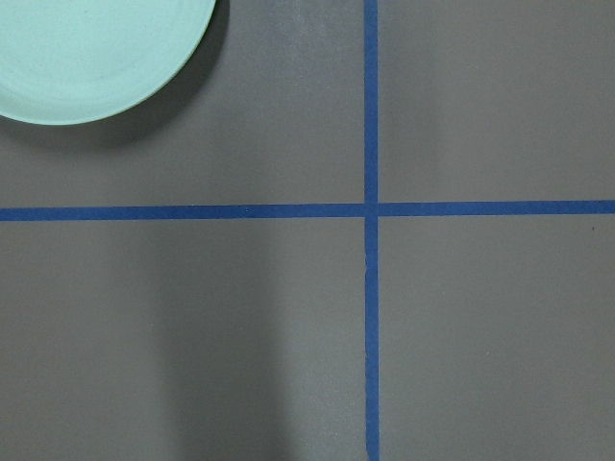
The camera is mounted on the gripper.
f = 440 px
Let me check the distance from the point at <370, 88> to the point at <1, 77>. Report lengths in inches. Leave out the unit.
10.7
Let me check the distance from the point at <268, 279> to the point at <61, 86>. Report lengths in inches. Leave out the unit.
8.2
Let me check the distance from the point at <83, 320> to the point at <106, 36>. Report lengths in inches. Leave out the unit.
8.4
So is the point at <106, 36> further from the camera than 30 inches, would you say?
No
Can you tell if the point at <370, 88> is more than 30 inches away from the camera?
No
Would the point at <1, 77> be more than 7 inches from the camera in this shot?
Yes
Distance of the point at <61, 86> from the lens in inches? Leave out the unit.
12.9
